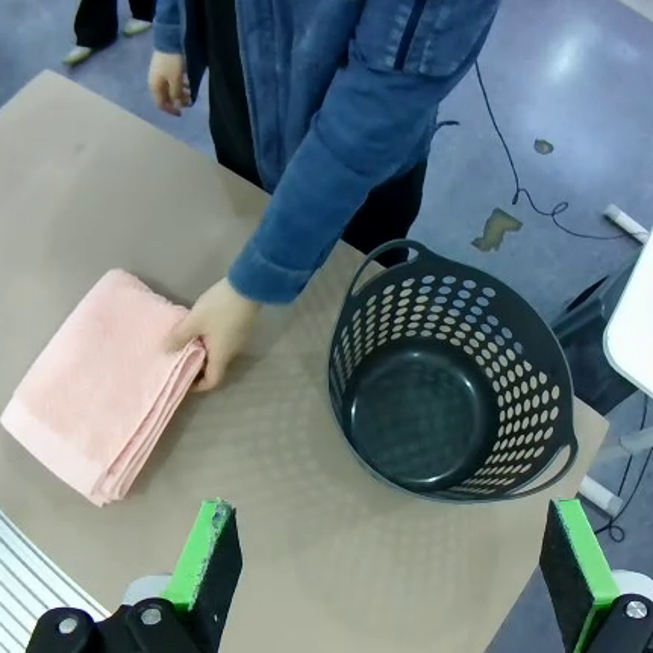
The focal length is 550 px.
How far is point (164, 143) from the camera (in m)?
0.797
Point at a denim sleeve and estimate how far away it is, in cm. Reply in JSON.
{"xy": [384, 97], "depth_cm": 47.4}
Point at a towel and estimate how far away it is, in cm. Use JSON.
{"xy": [90, 411], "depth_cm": 61.5}
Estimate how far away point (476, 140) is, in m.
1.965
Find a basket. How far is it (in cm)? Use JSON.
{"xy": [450, 388], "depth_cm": 72.8}
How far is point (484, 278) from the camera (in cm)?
55.9
